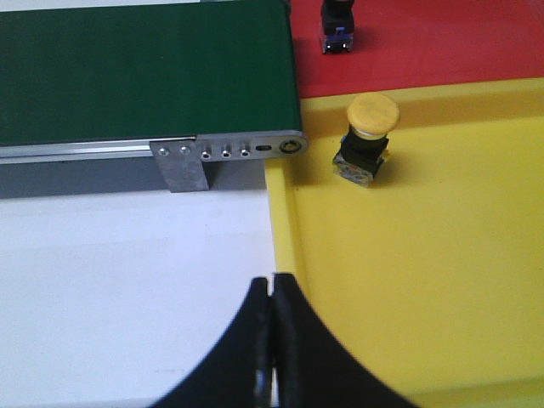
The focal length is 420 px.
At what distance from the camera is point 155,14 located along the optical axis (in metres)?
0.367

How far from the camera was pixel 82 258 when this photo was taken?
329mm

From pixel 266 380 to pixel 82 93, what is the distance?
0.308 meters

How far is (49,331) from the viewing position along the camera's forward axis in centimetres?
30.1

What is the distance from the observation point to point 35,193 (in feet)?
1.180

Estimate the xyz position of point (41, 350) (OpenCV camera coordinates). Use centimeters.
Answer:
(-15.9, 10.9, 29.5)

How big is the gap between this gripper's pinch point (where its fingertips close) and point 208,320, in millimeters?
202

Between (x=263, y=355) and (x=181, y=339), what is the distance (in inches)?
9.48

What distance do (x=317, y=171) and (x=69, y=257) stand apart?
0.213 metres

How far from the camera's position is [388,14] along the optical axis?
471 mm

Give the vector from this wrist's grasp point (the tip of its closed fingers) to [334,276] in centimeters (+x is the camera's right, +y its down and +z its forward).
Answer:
(4.6, 3.0, 19.9)

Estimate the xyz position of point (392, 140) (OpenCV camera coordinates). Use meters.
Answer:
(0.111, -0.048, 0.378)

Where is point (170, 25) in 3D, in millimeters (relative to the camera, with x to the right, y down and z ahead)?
(-84, -144, 359)

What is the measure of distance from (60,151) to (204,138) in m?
0.105

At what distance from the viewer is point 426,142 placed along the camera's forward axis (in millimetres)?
377

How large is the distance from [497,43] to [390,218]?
0.822 feet

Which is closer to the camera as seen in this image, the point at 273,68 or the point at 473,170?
the point at 273,68

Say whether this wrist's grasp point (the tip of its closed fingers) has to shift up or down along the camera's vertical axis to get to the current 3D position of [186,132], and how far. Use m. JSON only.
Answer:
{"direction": "up", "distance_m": 0.076}

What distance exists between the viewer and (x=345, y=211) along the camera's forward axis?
1.128 ft

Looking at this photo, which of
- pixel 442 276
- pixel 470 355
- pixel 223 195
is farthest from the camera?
pixel 223 195

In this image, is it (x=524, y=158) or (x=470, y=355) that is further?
(x=524, y=158)

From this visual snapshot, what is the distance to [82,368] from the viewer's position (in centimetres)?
28.9

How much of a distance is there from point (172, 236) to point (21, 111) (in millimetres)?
144

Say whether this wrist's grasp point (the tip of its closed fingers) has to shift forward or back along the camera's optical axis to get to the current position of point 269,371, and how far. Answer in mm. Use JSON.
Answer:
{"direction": "back", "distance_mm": 39}

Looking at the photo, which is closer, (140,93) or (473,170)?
(140,93)

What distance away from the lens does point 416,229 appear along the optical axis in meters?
0.334

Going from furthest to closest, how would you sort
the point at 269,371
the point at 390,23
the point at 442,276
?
the point at 390,23 > the point at 442,276 > the point at 269,371
